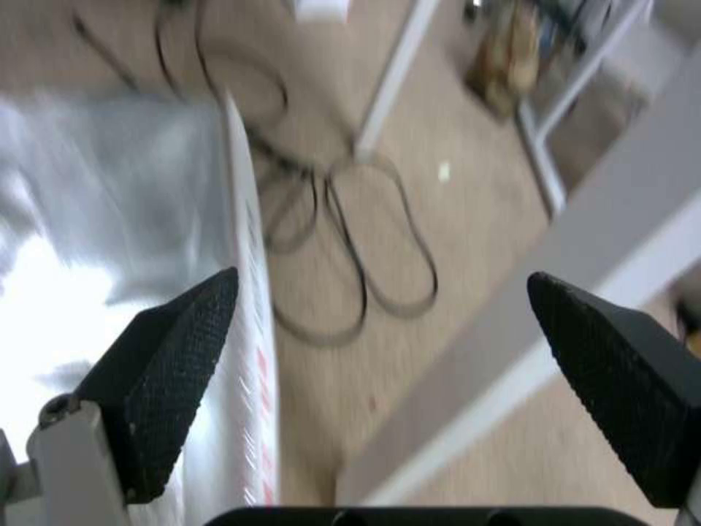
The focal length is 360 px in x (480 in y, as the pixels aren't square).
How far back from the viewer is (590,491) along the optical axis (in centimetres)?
59.3

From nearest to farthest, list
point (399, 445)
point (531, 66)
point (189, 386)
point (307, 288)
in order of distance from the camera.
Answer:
point (189, 386) → point (399, 445) → point (307, 288) → point (531, 66)

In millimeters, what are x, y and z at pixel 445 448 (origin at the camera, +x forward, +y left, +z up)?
(278, -73, -108)

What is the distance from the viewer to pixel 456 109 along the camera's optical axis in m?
1.110

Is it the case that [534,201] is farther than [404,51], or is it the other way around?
[534,201]

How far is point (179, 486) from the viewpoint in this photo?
0.370 metres

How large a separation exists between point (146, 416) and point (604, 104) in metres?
2.440

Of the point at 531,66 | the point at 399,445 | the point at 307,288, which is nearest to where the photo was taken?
the point at 399,445

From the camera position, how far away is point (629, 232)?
0.170m

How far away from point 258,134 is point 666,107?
626 mm

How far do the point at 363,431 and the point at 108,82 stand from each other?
599 millimetres

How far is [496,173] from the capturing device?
103.0 cm

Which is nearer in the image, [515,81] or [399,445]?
[399,445]

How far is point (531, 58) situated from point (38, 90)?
1.228m

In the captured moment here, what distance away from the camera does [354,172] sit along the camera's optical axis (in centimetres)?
74.7

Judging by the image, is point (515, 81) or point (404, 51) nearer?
point (404, 51)

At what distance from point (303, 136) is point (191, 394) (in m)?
0.690

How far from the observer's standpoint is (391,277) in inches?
25.42

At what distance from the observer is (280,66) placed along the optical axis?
2.713ft

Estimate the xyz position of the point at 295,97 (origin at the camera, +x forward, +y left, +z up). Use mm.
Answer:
(793, 129, 280)

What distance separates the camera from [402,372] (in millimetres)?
560

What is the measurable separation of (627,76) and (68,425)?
1.440 metres

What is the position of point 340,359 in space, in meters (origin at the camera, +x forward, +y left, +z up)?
(0.523, 0.018, -0.105)
